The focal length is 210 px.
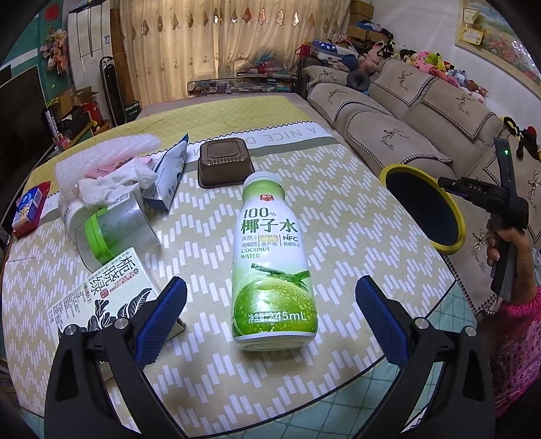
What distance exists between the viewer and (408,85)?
3.918 ft

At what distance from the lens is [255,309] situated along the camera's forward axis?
101mm

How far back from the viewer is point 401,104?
1.29 m

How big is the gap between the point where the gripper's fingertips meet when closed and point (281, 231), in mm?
31

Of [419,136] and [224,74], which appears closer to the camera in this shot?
[419,136]

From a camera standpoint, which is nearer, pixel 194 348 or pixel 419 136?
pixel 194 348

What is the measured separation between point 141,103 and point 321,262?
2.96 meters

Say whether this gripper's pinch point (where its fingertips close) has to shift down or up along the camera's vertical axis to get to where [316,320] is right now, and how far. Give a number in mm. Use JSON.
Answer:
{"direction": "down", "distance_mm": 20}

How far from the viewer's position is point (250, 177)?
192 millimetres

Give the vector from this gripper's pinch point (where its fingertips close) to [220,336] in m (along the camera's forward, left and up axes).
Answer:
(0.006, 0.035, -0.050)

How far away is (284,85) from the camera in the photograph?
2062 millimetres

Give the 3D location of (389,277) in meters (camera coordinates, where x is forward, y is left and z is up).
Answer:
(0.175, -0.119, -0.054)

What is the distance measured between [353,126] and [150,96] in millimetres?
2440

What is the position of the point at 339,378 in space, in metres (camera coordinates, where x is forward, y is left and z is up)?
(0.118, -0.054, -0.119)

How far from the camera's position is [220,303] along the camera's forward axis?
6.00 inches

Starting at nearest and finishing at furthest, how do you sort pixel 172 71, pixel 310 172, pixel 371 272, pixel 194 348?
pixel 194 348, pixel 371 272, pixel 310 172, pixel 172 71

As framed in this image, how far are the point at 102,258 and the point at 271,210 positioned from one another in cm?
14.3

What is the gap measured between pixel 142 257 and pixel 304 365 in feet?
0.55

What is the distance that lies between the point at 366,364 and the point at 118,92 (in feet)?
8.57

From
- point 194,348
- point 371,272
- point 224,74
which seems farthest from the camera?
point 224,74

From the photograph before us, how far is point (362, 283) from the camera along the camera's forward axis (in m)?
0.10

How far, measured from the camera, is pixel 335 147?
1.006 feet

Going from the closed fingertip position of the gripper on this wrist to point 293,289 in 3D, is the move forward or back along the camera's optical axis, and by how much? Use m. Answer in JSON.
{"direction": "back", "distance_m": 0.021}

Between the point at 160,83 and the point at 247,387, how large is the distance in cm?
293.3

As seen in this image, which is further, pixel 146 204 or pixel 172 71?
pixel 172 71

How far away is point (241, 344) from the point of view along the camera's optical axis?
101 mm

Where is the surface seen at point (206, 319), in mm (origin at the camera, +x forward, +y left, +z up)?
(143, 48, -75)
